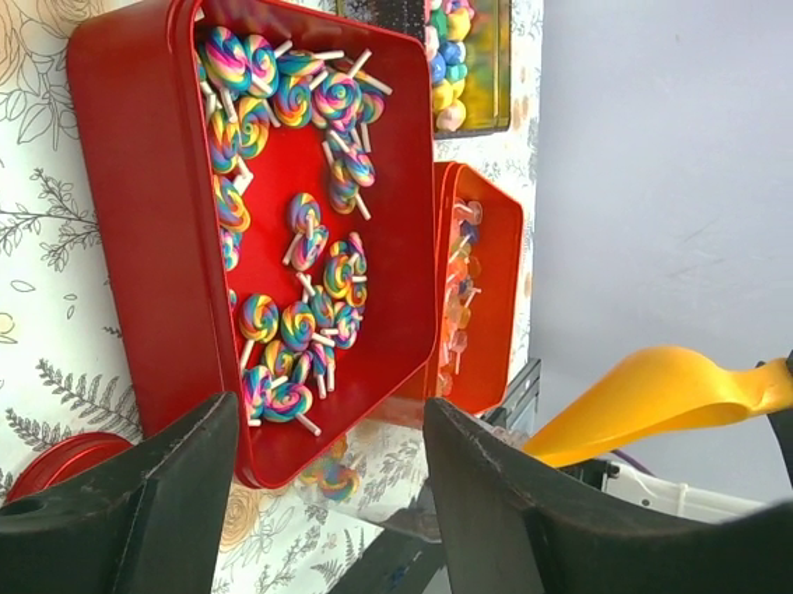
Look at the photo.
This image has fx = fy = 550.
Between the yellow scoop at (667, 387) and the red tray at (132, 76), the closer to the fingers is the red tray.
